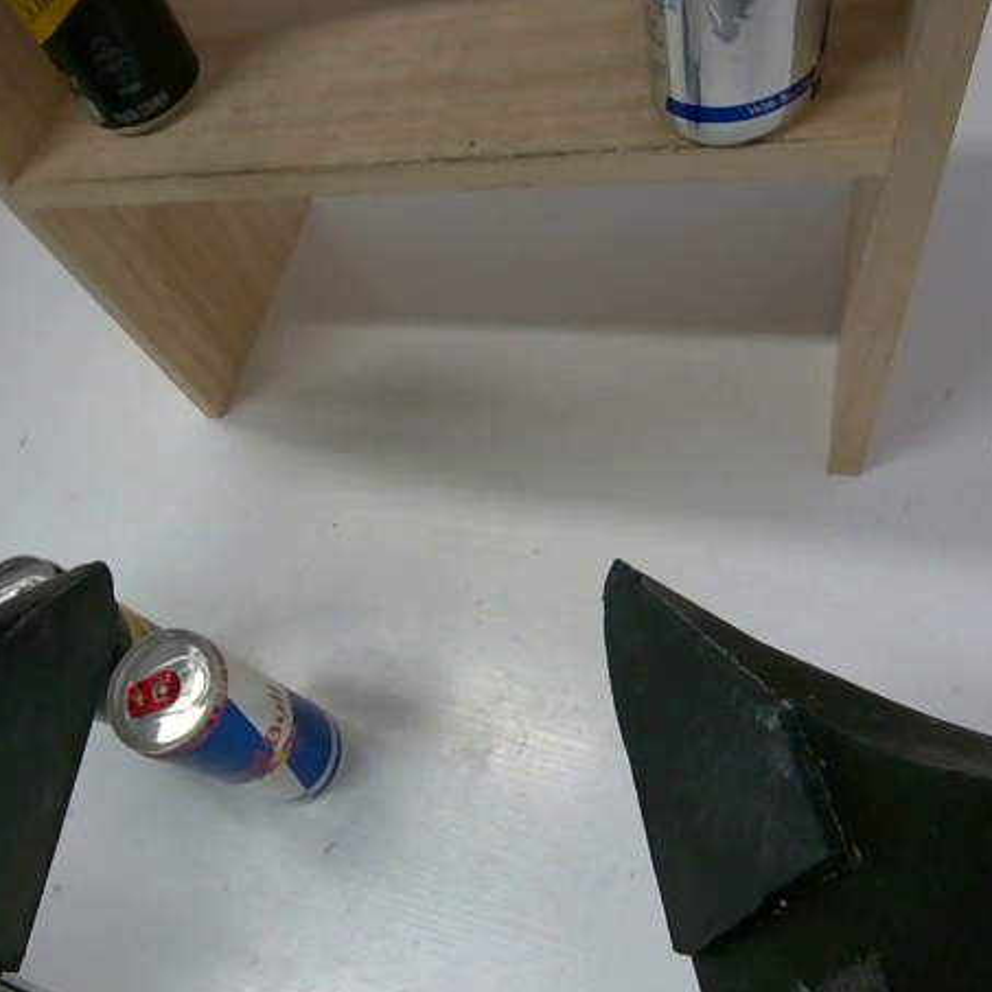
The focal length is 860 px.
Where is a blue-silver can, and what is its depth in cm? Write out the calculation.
Pixel: (185, 706)
Opposite edges: (208, 774), (244, 664)
Size in pixels = sqrt((244 - 208)^2 + (774 - 664)^2) = 116 px
True size: about 4.8 cm
Depth = focal length * true size / size in pixels = 860 * 4.8 / 116 = 35.6 cm
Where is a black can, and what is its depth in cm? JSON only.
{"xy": [101, 22], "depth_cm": 34.2}
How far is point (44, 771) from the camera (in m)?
0.121
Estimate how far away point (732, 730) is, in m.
0.093
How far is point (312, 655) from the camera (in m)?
0.480
